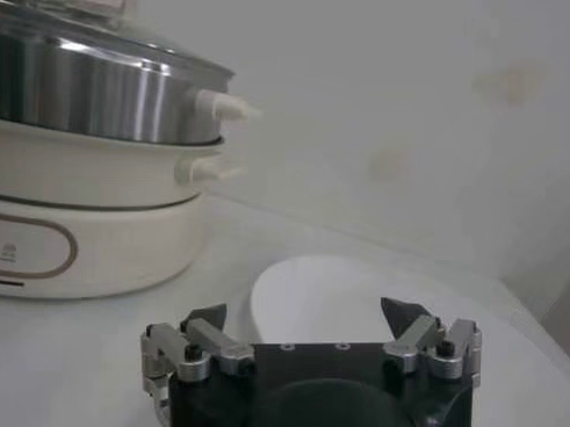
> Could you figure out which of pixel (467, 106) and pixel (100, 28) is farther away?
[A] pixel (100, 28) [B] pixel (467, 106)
B
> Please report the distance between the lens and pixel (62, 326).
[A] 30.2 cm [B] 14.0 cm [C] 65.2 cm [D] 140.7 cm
A
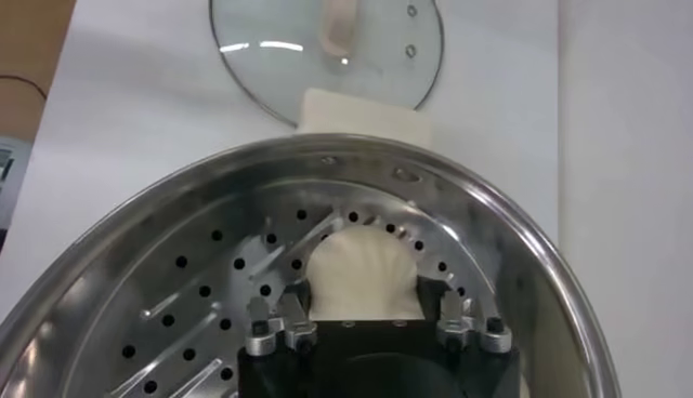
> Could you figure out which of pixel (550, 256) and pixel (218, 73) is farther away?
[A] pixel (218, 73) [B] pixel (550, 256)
A
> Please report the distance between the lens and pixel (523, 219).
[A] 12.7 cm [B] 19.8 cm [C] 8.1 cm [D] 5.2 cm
B
